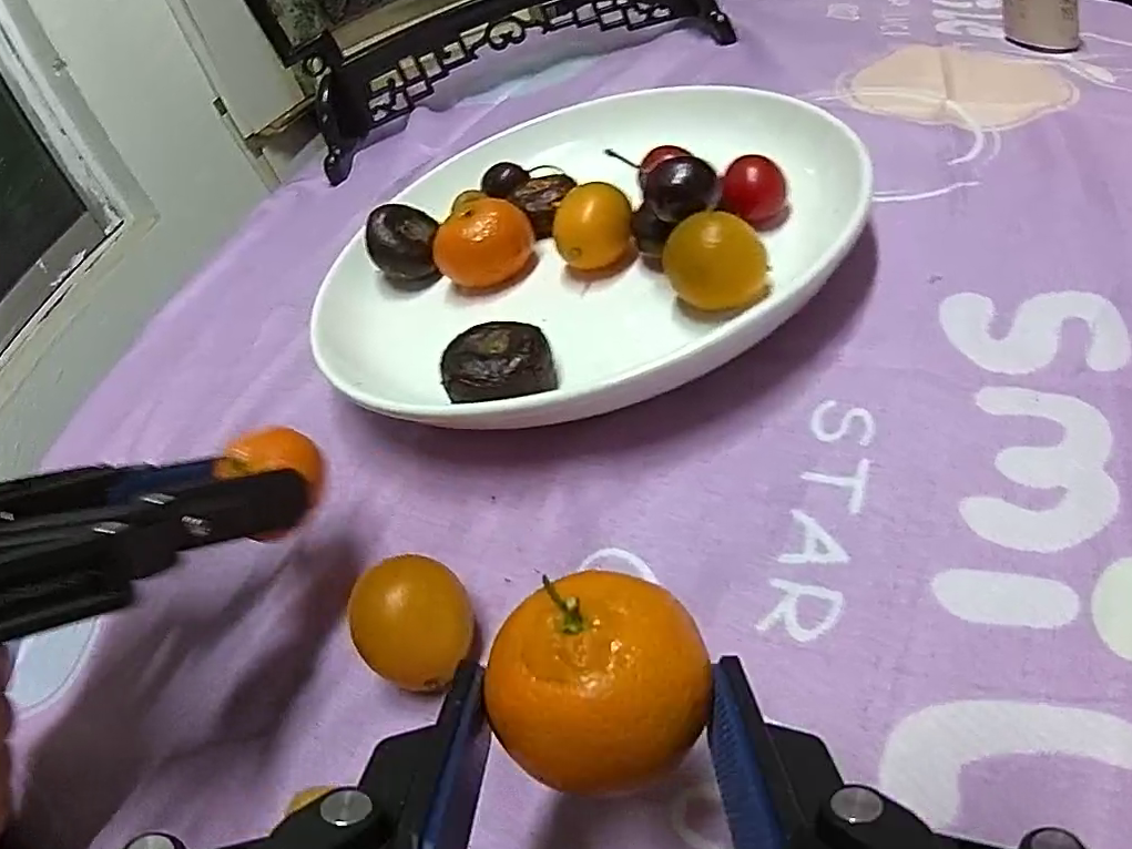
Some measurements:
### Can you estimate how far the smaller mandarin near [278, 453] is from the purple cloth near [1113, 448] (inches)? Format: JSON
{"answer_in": 10.1}

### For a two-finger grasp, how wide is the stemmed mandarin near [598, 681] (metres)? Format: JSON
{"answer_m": 0.039}

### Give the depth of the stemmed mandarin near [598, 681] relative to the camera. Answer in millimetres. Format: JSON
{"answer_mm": 105}

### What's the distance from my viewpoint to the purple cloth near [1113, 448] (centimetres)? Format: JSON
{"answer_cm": 16.3}

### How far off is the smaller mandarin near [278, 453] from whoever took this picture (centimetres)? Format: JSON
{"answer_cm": 19.4}

